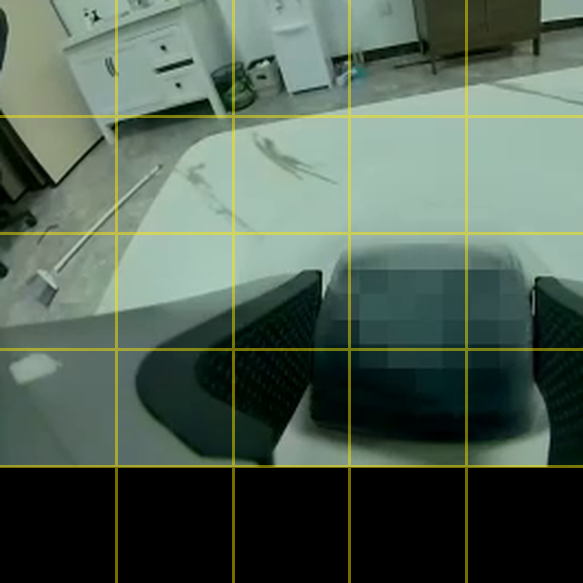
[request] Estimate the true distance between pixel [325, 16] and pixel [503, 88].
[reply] 7.3 feet
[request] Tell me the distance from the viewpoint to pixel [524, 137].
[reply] 0.5 feet
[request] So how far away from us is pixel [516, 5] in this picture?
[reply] 4.2 feet
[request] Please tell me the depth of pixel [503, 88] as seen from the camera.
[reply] 0.6 feet
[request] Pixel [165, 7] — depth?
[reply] 5.7 feet
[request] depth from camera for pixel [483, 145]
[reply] 0.6 feet
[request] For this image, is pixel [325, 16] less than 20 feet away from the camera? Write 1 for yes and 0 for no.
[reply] 1
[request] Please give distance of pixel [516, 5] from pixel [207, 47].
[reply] 6.5 feet
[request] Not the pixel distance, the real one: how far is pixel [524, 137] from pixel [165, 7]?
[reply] 7.2 feet
